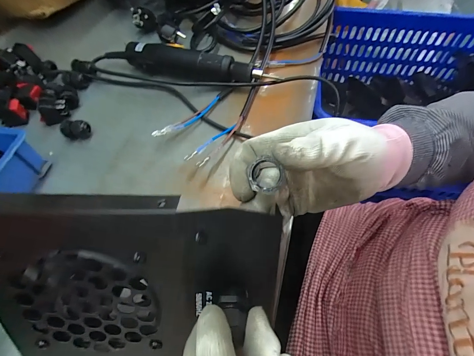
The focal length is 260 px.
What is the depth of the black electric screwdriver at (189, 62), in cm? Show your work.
Edge pixels: (116, 53), (272, 78)
Physical size across the line of sight ≈ 24.7 cm
Size in the image = √((272 − 116)² + (78 − 53)²) = 158 px
Depth = focal length × physical size / size in the image = 260 × 24.7 / 158 = 40.6 cm
